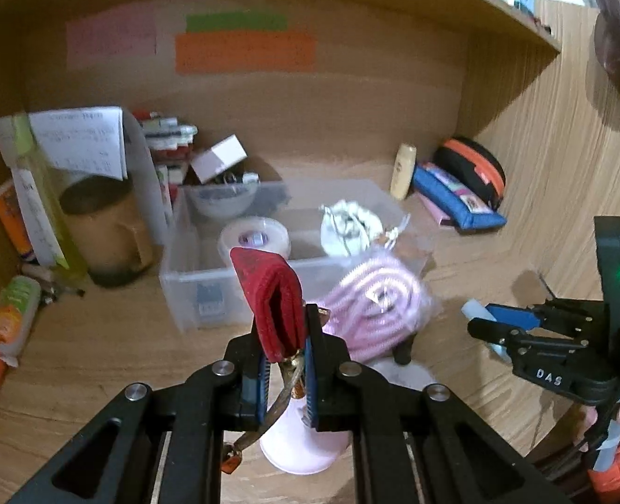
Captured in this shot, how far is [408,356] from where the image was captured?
8.05 inches

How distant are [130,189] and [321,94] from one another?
31.5 cm

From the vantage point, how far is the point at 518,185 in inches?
15.18

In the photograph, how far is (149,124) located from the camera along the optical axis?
0.302 meters

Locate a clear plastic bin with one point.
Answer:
(185, 266)

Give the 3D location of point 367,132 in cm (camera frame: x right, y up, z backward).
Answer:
(10.4, 20.7, -46.5)

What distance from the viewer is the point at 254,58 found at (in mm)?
338

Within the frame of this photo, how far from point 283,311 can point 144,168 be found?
0.281 m

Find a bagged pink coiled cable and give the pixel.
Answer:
(374, 307)

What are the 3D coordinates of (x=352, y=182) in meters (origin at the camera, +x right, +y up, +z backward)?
(0.058, 0.094, -0.377)

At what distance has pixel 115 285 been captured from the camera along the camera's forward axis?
27.1 cm

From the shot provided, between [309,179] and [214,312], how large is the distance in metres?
0.315

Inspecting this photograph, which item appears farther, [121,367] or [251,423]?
[121,367]

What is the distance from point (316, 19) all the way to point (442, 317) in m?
0.438

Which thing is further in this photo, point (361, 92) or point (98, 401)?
point (361, 92)

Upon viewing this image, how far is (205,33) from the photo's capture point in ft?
0.956

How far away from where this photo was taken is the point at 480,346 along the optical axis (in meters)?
0.260

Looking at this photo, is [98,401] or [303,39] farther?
[303,39]

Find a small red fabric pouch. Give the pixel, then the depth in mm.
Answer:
[271,293], 87 mm

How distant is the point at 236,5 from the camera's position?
0.277 m
